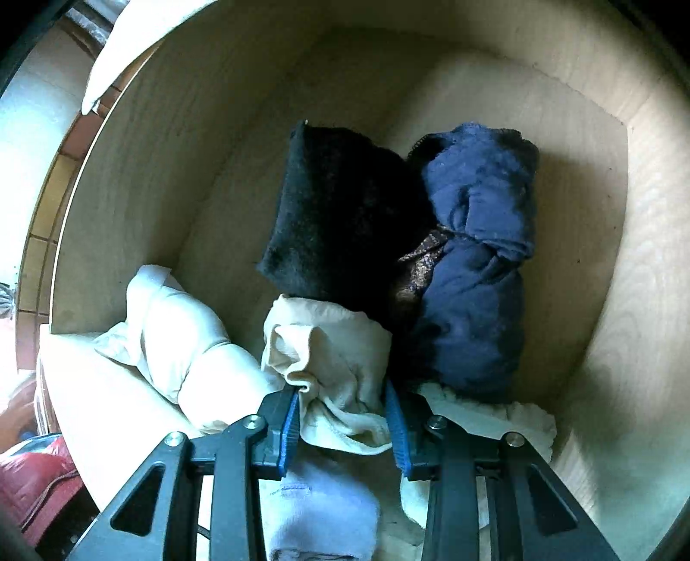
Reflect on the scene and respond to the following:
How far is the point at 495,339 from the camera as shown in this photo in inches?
3.76

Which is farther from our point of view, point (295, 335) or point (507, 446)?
point (295, 335)

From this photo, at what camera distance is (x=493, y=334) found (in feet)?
0.313

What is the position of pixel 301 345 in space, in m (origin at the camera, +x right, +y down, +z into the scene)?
(-0.016, 0.017, 0.096)

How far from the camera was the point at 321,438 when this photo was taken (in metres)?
0.097

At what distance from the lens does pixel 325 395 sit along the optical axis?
0.330 feet

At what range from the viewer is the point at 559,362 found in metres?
0.108

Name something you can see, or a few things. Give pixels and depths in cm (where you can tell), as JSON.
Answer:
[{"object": "white roll", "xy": [181, 340]}, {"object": "navy rolled garment", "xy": [479, 258]}, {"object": "black folded garment", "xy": [340, 216]}, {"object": "cream underwear roll", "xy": [332, 358], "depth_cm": 10.4}, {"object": "pale plywood drawer", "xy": [173, 172]}]

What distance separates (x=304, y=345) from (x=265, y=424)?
0.106 feet

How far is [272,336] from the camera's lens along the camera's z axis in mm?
101

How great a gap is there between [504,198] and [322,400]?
0.107 m

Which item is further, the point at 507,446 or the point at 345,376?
the point at 345,376

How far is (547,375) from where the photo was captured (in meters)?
0.111

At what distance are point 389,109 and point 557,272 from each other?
0.149m

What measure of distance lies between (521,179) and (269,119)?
0.203 m

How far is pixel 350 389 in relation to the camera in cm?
10.5

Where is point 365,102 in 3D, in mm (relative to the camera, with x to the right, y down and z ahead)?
(15, -144, 155)
